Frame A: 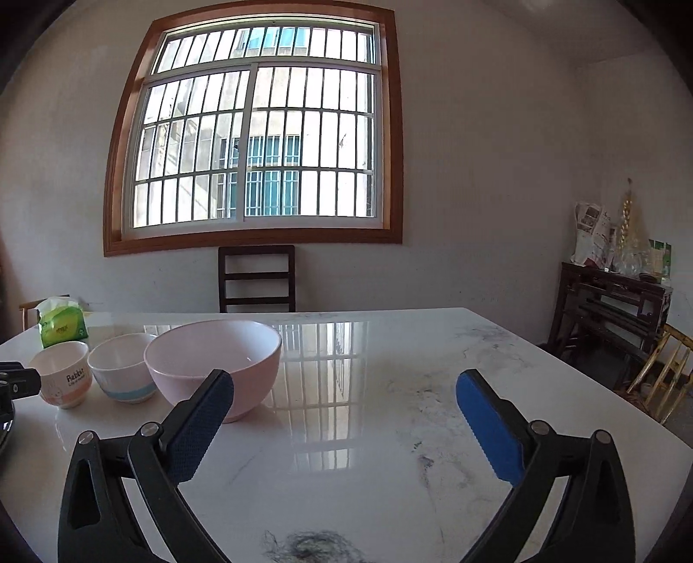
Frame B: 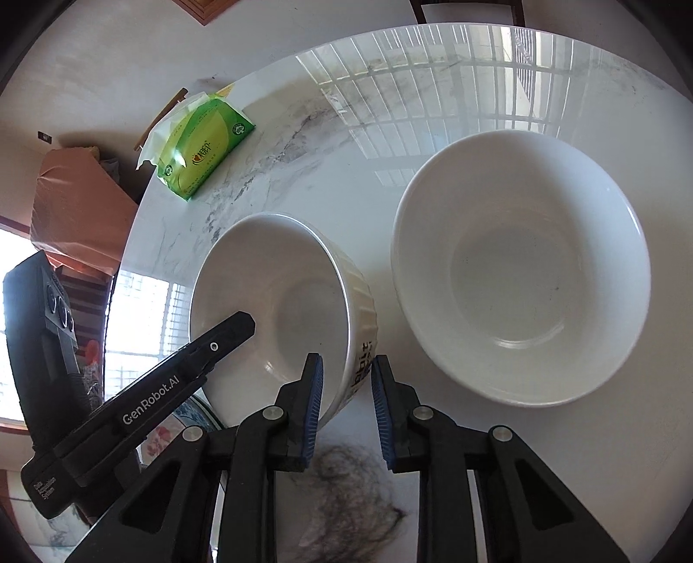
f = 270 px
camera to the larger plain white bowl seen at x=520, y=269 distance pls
13.3 centimeters.
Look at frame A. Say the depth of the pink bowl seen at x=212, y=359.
28.9 centimeters.
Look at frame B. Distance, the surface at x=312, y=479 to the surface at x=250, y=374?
9.2 centimeters.
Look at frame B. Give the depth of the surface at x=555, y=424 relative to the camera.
10.6 centimeters.
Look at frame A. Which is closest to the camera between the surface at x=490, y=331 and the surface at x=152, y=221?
The surface at x=490, y=331.
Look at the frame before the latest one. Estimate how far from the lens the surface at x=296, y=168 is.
127.6 centimeters.
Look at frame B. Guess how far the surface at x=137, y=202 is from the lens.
175.4 centimeters.
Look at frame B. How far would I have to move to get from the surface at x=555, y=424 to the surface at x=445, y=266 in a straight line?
12.1 centimeters.
